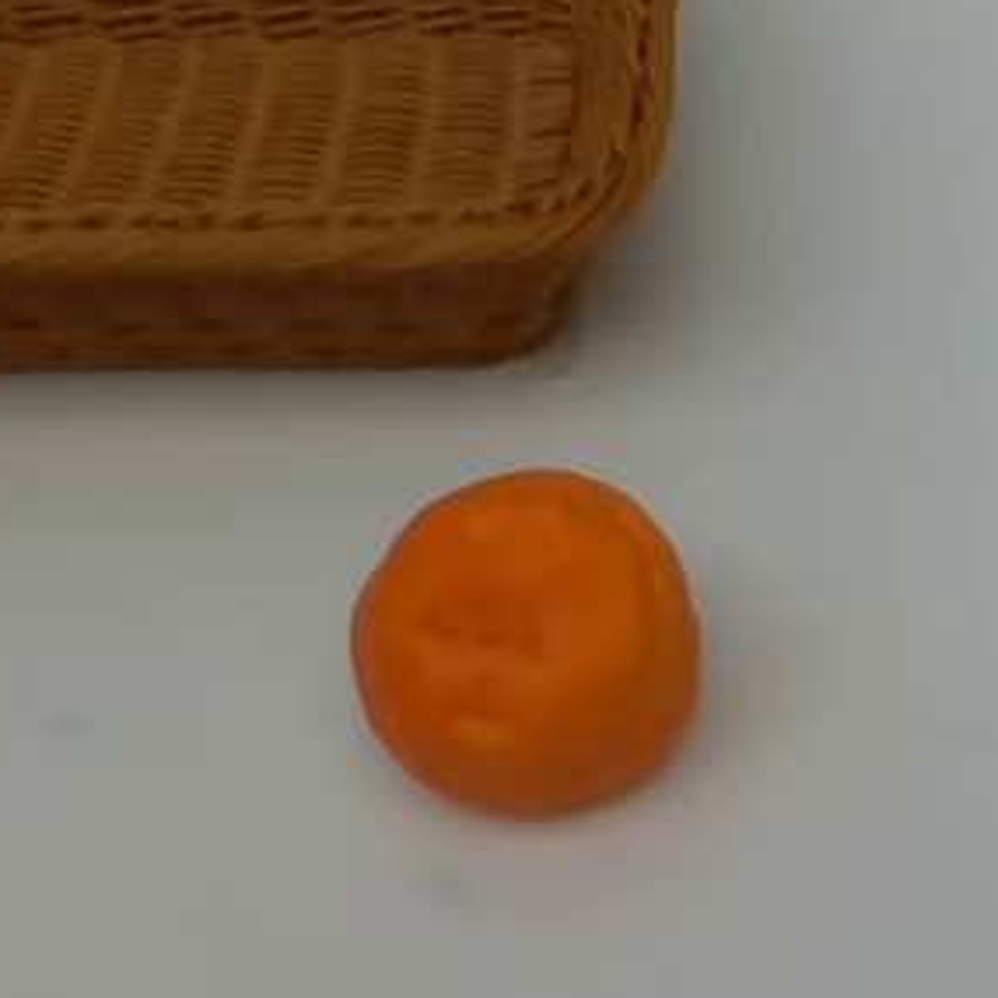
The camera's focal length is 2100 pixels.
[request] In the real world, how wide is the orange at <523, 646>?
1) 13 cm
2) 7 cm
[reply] 2
